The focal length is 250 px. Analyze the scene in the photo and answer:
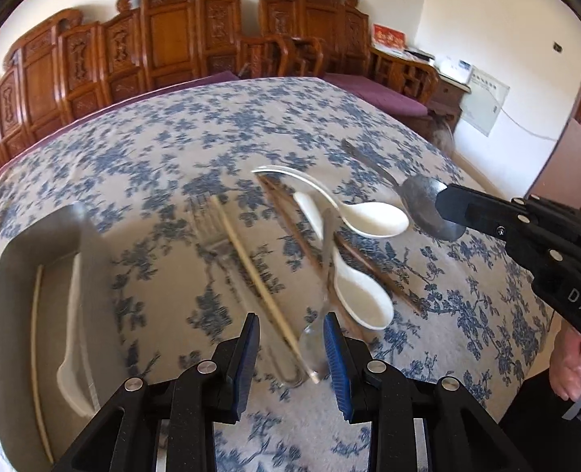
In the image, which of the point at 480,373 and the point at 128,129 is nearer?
the point at 480,373

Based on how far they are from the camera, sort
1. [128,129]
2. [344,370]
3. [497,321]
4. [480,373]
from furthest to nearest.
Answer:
1. [128,129]
2. [497,321]
3. [480,373]
4. [344,370]

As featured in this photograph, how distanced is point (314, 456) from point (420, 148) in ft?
1.52

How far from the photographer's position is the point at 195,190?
25.0 centimetres

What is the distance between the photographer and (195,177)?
265 millimetres

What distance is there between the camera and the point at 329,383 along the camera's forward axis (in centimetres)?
13.9

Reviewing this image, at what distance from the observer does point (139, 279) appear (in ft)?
0.58

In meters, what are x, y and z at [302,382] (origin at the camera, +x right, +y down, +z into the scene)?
(0.008, 0.093, 0.139)

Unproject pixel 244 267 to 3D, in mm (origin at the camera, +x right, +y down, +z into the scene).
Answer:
(-36, 25, 194)

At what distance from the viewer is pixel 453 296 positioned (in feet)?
0.63

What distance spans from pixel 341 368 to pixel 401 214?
0.588 ft

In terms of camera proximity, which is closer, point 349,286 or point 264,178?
point 349,286

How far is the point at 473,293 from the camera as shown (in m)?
0.20

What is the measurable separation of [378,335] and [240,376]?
4.95 inches

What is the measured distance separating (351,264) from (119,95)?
1.28m

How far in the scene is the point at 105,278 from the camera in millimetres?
159

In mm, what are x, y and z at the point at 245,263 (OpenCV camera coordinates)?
(-35, 21, 192)

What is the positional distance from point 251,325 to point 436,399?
8.1 cm

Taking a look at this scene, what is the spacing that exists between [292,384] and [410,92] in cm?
145.0

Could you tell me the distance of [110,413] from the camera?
0.04 metres

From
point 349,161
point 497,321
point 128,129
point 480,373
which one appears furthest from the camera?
point 128,129

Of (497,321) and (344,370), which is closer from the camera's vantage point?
(344,370)

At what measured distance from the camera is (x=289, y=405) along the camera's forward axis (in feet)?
0.42
